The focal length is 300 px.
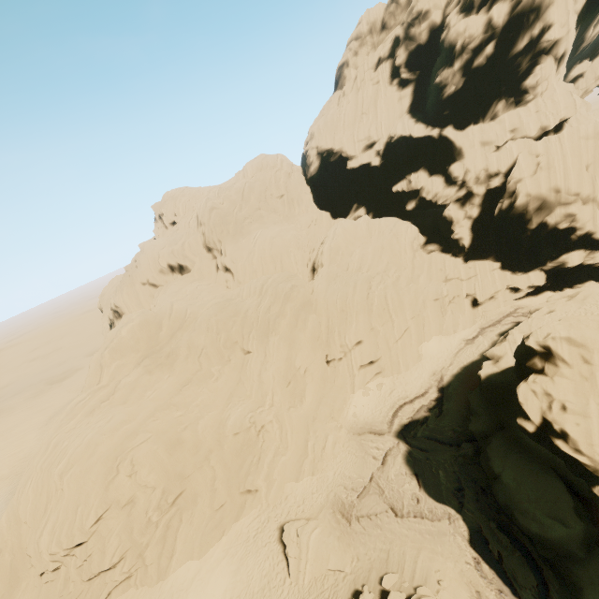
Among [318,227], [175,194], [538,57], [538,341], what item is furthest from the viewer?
[175,194]

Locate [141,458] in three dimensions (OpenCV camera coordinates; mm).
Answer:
(-11247, 11314, 21359)

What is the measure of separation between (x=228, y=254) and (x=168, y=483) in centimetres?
2720

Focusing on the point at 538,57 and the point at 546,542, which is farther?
the point at 538,57

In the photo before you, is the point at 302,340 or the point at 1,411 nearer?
the point at 302,340

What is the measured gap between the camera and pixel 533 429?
14.3m

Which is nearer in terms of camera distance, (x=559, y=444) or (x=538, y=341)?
(x=559, y=444)

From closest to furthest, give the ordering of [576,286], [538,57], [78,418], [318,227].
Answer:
1. [78,418]
2. [538,57]
3. [576,286]
4. [318,227]

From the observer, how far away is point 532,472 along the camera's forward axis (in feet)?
58.6

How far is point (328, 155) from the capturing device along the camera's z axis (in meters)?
47.6

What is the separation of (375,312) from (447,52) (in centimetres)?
3043

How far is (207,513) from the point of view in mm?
23375

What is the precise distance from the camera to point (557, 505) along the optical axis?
16141 millimetres

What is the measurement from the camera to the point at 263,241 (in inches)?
1586

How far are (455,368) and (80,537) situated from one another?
33.0 metres

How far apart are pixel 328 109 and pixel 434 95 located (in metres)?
20.3

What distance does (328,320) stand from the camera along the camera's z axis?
32.6 m

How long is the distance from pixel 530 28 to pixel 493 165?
12122 millimetres

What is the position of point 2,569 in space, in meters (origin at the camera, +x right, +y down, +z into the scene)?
(-20.68, 18.79, 20.84)

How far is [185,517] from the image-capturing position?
74.8 feet

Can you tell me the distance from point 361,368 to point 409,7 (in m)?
46.4

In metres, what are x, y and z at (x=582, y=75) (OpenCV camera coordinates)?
(35.77, -28.32, 37.84)

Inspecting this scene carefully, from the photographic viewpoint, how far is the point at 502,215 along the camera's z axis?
32.7 meters
